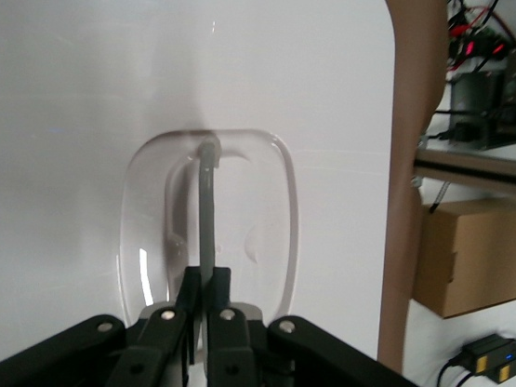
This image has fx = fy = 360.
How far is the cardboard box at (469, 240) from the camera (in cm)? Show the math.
Real span ≈ 17.8 cm
Edges: (469, 201), (469, 312)
Apparent span = 312 - 201 = 111 px
Distance from the camera = focal length × real span / apparent span = 360 × 17.8 / 111 = 57.7 cm
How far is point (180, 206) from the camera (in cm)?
19.2
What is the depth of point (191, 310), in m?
0.128
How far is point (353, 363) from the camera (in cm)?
9.3
